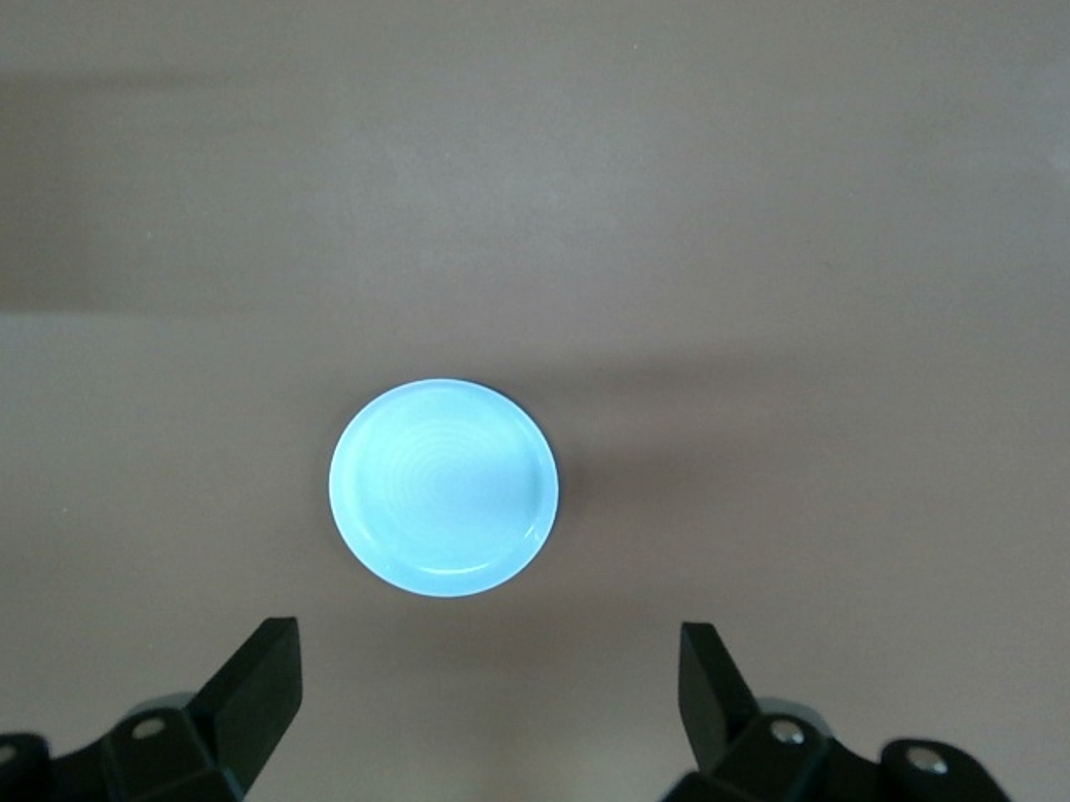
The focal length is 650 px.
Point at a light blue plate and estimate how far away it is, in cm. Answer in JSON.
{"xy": [443, 472], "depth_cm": 53.3}
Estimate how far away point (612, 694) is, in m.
0.57
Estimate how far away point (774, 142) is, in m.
0.49
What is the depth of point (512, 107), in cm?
48.3
